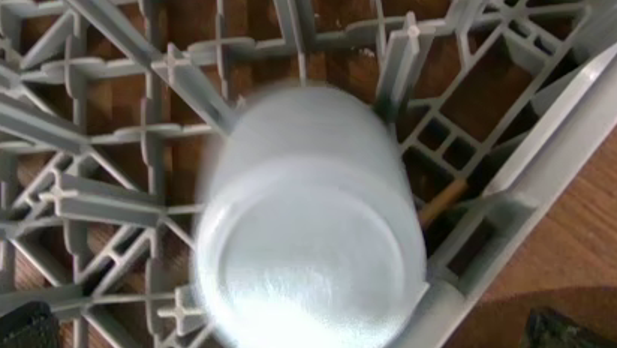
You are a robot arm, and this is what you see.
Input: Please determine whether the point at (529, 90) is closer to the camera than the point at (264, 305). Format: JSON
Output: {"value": false}
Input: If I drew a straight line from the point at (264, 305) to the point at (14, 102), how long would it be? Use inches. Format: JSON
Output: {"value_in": 5.3}
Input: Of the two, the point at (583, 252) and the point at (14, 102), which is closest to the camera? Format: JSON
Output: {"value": "point at (14, 102)"}
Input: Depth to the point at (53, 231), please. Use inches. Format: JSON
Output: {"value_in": 9.1}
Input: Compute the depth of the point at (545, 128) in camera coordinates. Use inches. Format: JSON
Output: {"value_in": 6.4}
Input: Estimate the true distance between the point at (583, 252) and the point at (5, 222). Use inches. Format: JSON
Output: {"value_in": 10.5}
